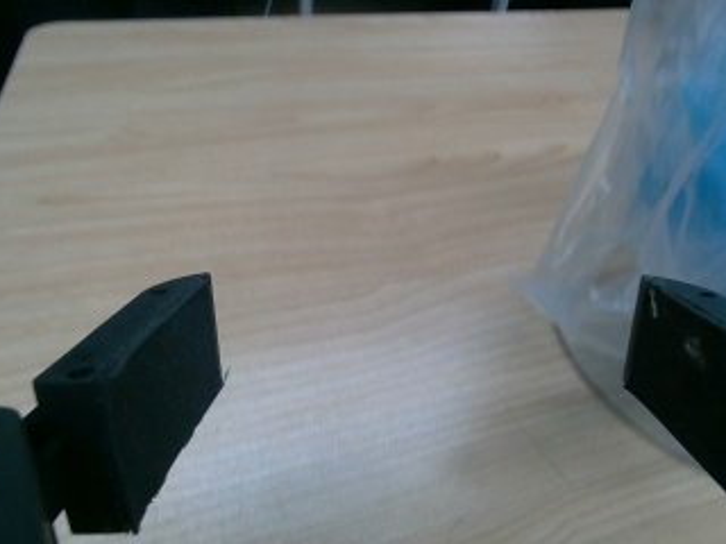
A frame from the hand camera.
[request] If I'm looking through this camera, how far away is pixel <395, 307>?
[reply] ~21.6 centimeters
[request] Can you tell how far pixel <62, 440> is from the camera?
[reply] ~6.4 centimeters
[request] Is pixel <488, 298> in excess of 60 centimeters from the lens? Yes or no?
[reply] No
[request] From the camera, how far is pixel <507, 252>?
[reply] ~24.5 centimeters
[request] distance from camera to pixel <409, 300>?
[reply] ~22.0 centimeters
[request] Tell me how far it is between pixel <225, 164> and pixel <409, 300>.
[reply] ~13.7 centimeters
